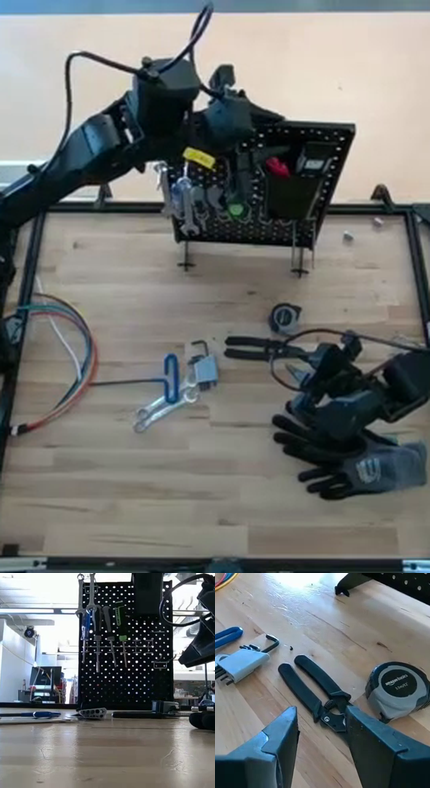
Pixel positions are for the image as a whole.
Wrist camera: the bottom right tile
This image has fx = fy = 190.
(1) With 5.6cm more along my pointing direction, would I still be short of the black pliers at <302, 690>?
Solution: Yes
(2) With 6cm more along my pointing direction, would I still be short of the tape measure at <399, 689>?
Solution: Yes
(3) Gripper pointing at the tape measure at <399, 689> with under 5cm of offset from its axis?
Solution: No
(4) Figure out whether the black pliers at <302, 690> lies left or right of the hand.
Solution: Left
